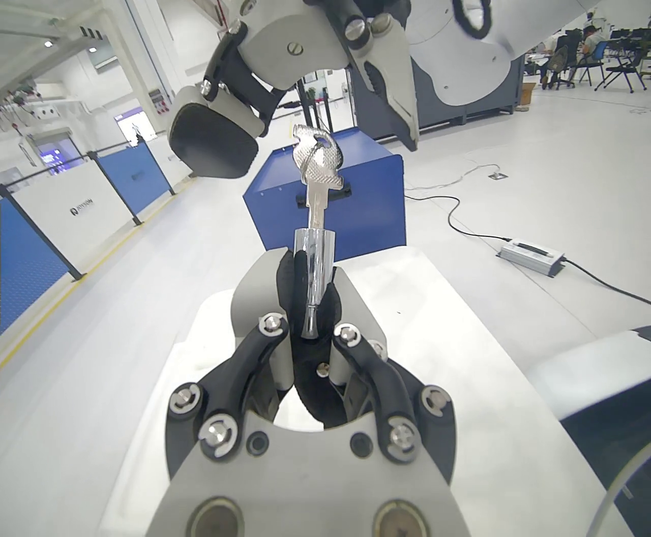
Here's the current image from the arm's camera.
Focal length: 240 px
The camera sees pixel 478,345 at a depth of 37.7 cm.
Between the key at pixel 320,167 and the chrome lock at pixel 318,269, the distance is 4.9 cm.
The depth of the key at pixel 320,167 is 11.4 cm.
From the viewpoint, pixel 93,279 is farther than pixel 515,316 by approximately 153.3 cm.
Depth comparison of pixel 180,446 and the chrome lock at pixel 318,269: the farther is the chrome lock at pixel 318,269.
Measured from the camera, pixel 478,186 is 202.9 cm away.
